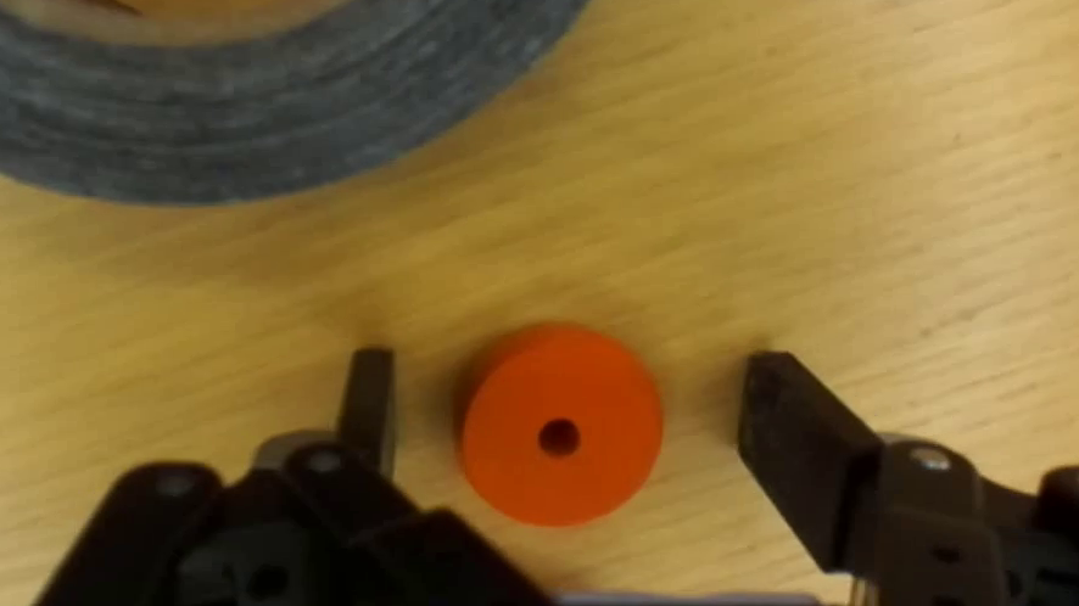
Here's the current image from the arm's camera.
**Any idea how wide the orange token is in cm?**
4 cm

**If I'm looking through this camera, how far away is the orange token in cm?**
16 cm

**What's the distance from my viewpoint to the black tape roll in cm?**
11 cm

